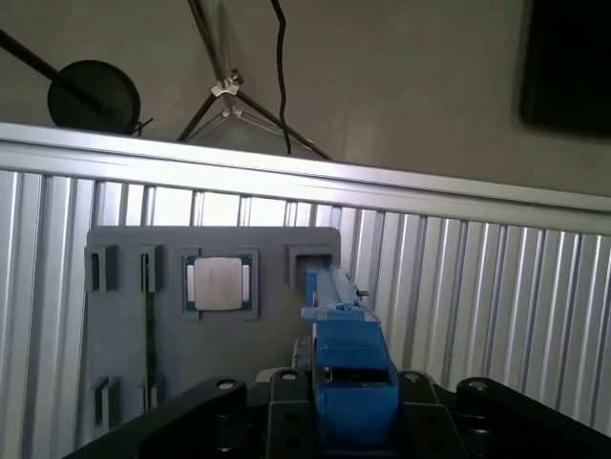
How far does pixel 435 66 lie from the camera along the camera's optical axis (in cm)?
118.7

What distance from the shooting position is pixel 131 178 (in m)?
0.307

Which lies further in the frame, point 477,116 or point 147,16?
point 477,116

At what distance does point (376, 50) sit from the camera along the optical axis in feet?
3.802

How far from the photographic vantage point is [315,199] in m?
0.329

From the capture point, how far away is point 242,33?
109.7 centimetres

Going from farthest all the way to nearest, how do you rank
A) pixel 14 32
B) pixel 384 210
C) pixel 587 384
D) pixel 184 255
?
1. pixel 14 32
2. pixel 587 384
3. pixel 384 210
4. pixel 184 255

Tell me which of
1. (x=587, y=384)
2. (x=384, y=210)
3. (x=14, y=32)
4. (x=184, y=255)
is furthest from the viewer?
(x=14, y=32)

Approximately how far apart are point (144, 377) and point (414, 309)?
0.235m

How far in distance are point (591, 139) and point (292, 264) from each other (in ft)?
4.588

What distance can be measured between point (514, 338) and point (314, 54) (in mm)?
1017

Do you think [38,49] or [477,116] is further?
[477,116]

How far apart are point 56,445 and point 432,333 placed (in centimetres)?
33.3

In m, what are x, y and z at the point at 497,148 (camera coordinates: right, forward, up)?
(0.625, 1.216, 0.279)

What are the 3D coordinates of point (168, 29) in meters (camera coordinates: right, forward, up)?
(-0.390, 1.069, 0.586)

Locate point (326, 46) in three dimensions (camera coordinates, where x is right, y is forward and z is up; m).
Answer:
(0.067, 1.136, 0.569)

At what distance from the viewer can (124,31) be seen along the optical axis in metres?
1.054

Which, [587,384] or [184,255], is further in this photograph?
[587,384]

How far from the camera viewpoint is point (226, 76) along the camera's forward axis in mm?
737

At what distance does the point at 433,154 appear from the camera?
118.8 cm

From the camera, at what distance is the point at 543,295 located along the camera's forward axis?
36.2 cm

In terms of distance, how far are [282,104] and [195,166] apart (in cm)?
83.4

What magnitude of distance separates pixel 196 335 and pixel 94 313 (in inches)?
3.21
